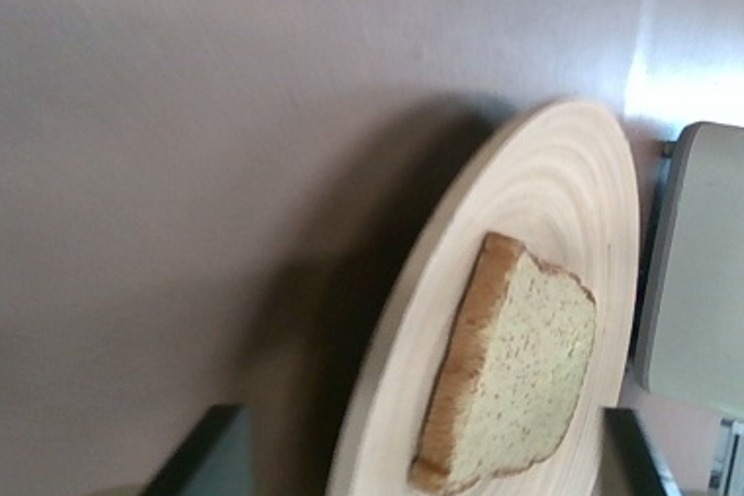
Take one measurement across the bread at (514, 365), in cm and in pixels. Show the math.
True size ~ 8.7 cm
Edge pixels: (480, 479), (545, 263)
Size in pixels = sqrt((545 - 480)**2 + (479 - 263)**2) = 226 px
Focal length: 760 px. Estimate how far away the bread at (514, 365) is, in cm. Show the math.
Distance from the camera = focal length * true size / size in pixels = 760 * 8.7 / 226 = 29.3 cm
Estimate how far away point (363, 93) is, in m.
0.271
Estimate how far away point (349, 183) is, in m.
0.273
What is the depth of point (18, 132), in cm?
16.7
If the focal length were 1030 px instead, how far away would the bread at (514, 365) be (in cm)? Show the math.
Distance from the camera = focal length * true size / size in pixels = 1030 * 8.7 / 226 = 39.7 cm
